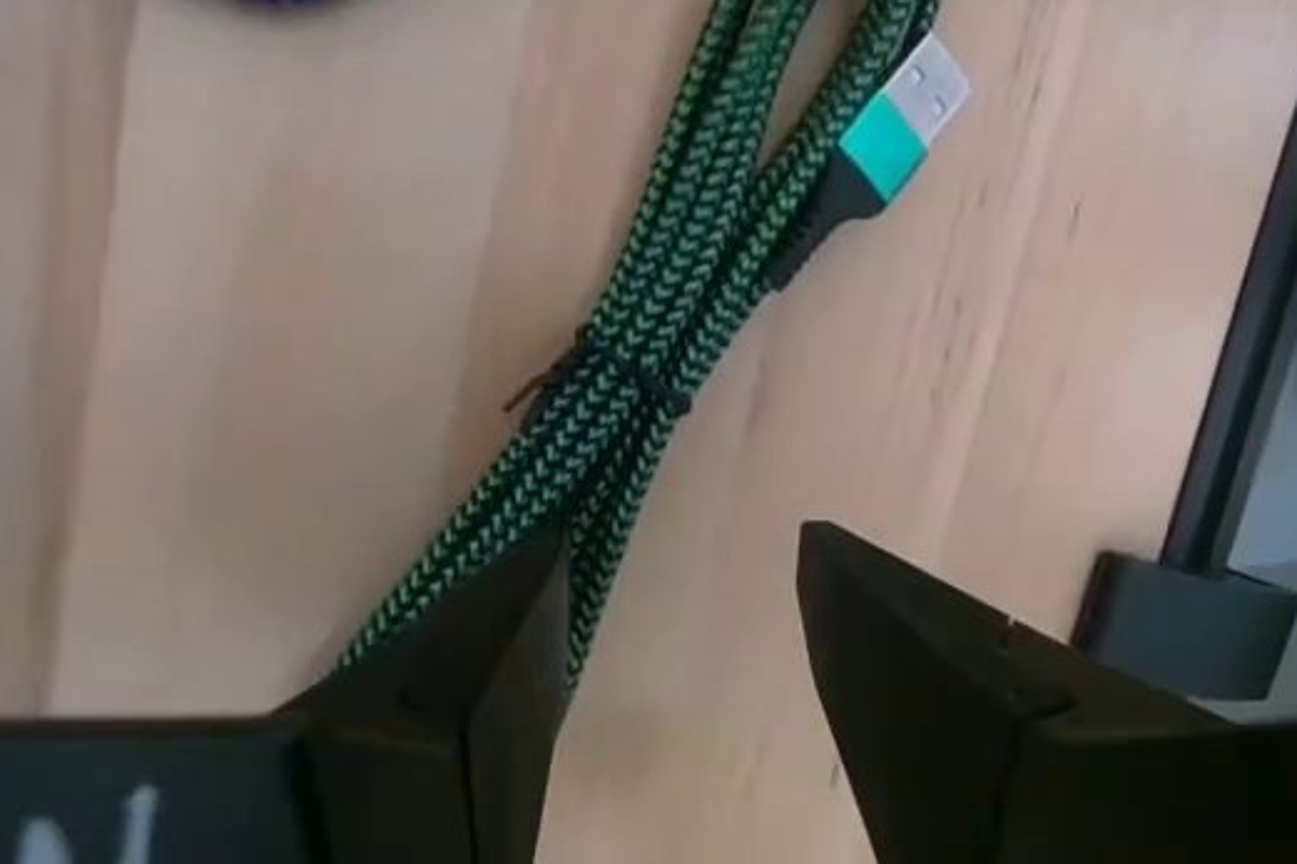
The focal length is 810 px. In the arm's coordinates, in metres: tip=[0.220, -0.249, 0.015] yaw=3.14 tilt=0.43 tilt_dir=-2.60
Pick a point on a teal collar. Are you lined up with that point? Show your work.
Teal collar: pixel (902, 123)
Going straight down, the gripper lands at: (633, 527)
Offset right in the image ≈ 0.043 m
Offset up in the image ≈ 0.064 m
Image right, in the arm's axes = (cos(yaw), sin(yaw)) = (cos(3.14), sin(3.14)) = (-1.000, 0.002)
Image up, in the arm's axes = (-sin(yaw), cos(yaw)) = (-0.002, -1.000)
Move = offset right * image right + offset up * image up = 0.043 * (-1.000, 0.002) + 0.064 * (-0.002, -1.000) = (-0.043, -0.064) m
Target = tip + move = (0.220, -0.249) + (-0.043, -0.064) = (0.177, -0.313) m
Length of the move = sqrt((-0.043)^2 + (-0.064)^2) = 0.077 m
Lined up (within 0.02 m)? 0.077 >= 0.02, so no
